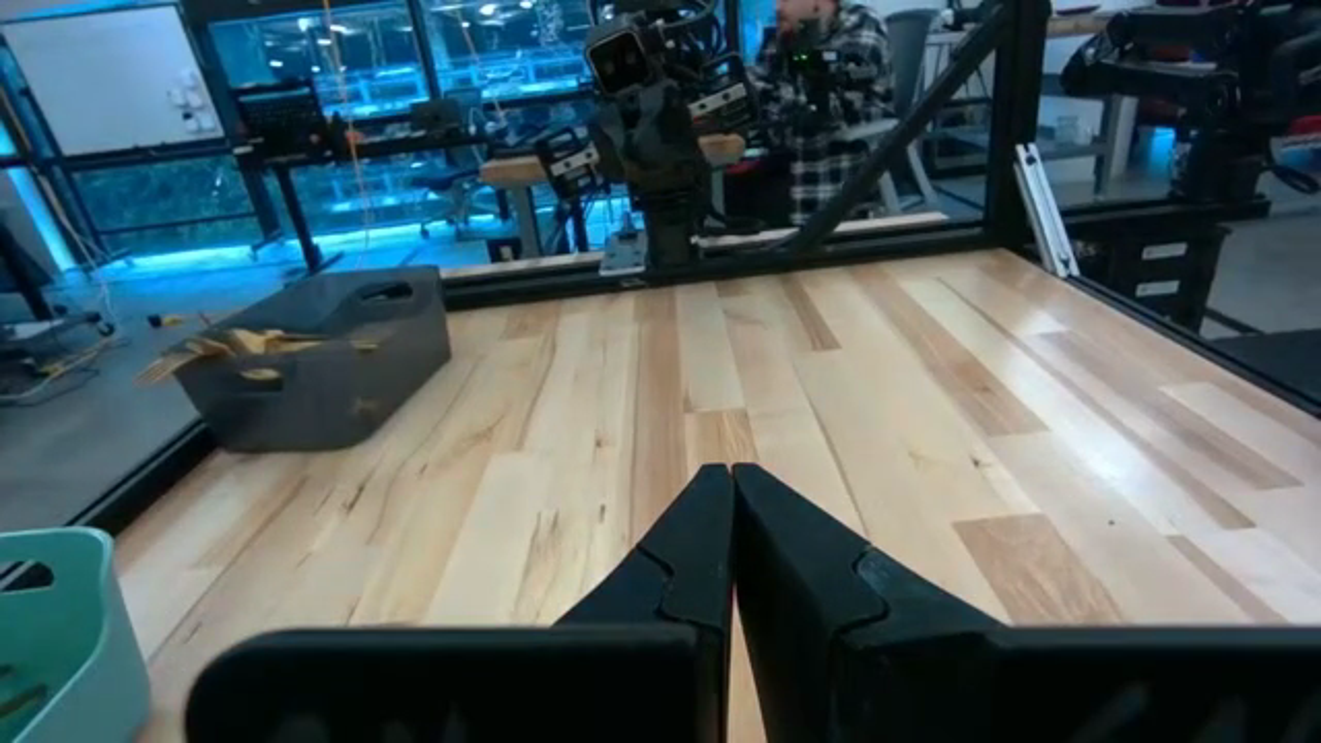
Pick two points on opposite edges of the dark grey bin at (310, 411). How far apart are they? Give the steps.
Real span: about 20.1 cm
Opposite edges: (206, 423), (442, 304)
Span in pixels = sqrt((442 - 206)^2 + (423 - 304)^2) = 264 px
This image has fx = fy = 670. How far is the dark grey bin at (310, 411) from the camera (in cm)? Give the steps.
Depth = focal length * real span / span in pixels = 670 * 20.1 / 264 = 51.0 cm
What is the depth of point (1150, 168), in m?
3.427
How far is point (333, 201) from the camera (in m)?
3.704
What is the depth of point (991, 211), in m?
0.712
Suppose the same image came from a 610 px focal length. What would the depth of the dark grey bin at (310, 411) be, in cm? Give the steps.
Depth = focal length * real span / span in pixels = 610 * 20.1 / 264 = 46.4 cm
